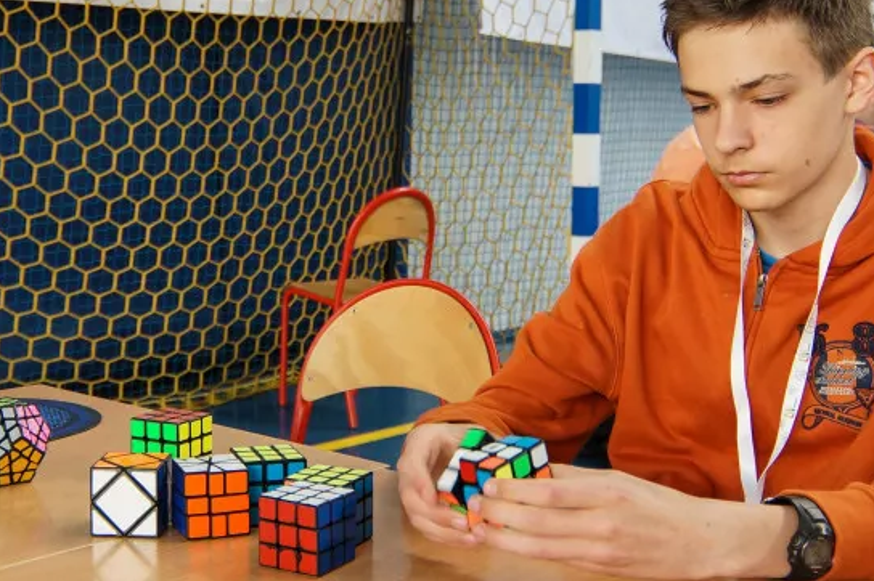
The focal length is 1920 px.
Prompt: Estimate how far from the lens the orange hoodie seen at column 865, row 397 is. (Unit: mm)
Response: 1396 millimetres.

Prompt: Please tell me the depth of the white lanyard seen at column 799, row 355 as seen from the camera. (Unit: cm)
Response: 140.7 centimetres.

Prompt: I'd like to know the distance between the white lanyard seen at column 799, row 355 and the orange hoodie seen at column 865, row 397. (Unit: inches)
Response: 2.1 inches.

